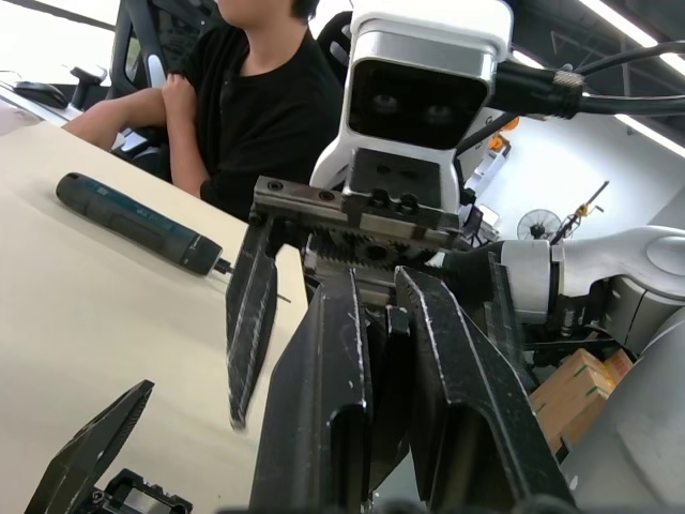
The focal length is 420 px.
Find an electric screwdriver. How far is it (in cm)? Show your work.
Location: (138, 226)
Edges: (58, 182), (216, 264)
Size in the image = √((216 − 58)² + (264 − 182)²) = 178 px
True size ≈ 17.6 cm
Distance = focal length × true size / size in the image = 420 × 17.6 / 178 = 41.5 cm
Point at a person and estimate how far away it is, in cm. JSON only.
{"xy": [257, 96], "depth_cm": 86.4}
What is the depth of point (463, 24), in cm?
11.2
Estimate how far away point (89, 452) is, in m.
0.129
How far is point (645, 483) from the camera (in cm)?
21.4
